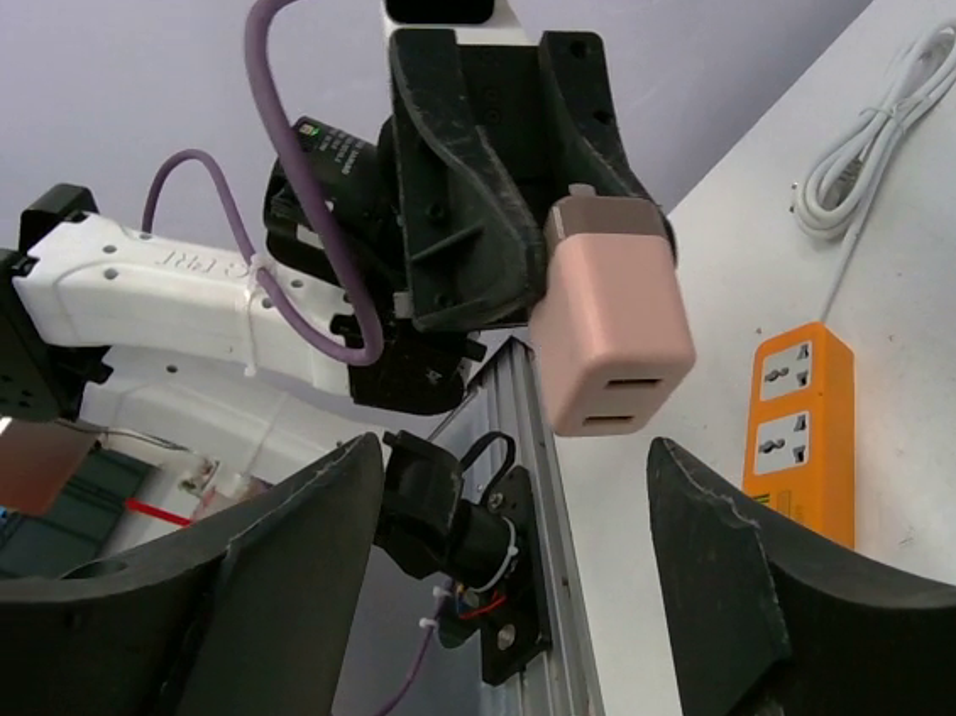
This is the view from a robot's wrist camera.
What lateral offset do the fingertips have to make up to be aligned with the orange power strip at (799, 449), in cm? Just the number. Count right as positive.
+14
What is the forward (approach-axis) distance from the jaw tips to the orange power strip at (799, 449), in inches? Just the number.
4
